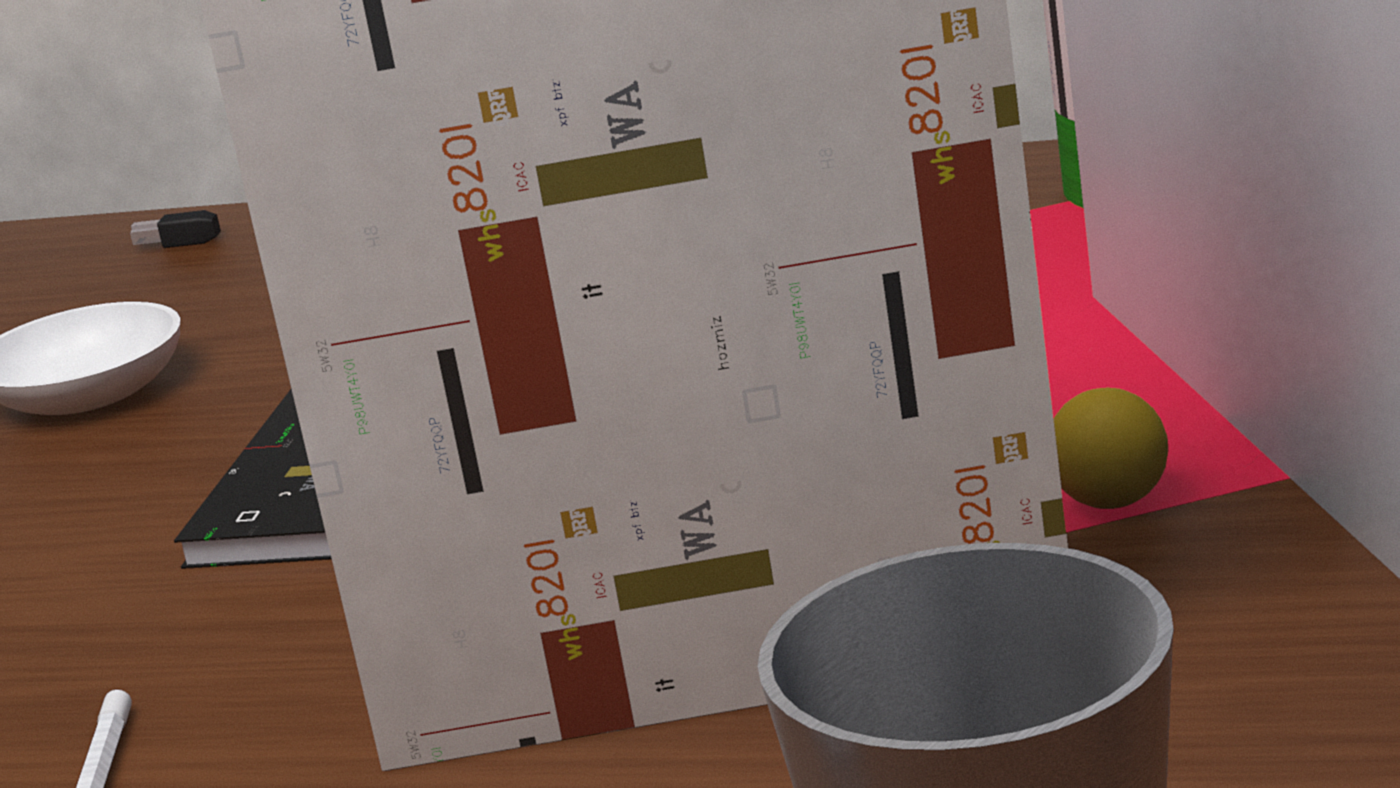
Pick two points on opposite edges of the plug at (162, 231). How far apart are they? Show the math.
True size ≈ 4.6 cm
Edges: (130, 235), (219, 225)
Apparent size = √((219 − 130)² + (235 − 225)²) = 90 px
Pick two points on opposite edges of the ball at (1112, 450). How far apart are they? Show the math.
True size ≈ 3.9 cm
Edges: (1105, 388), (1119, 507)
Apparent size = √((1119 − 1105)² + (507 − 388)²) = 120 px
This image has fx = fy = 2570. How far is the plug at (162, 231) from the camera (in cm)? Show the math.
Depth = focal length × true size ÷ apparent size = 2570 × 4.6 ÷ 90 = 131.4 cm
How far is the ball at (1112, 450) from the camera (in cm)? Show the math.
Depth = focal length × true size ÷ apparent size = 2570 × 3.9 ÷ 120 = 83.5 cm
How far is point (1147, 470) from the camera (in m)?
0.83
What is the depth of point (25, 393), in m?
1.05
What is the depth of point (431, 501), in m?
0.73
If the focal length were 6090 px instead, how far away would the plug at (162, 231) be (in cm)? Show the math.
Depth = focal length × true size ÷ apparent size = 6090 × 4.6 ÷ 90 = 311.3 cm
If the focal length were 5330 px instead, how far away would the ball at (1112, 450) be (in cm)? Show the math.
Depth = focal length × true size ÷ apparent size = 5330 × 3.9 ÷ 120 = 173.2 cm
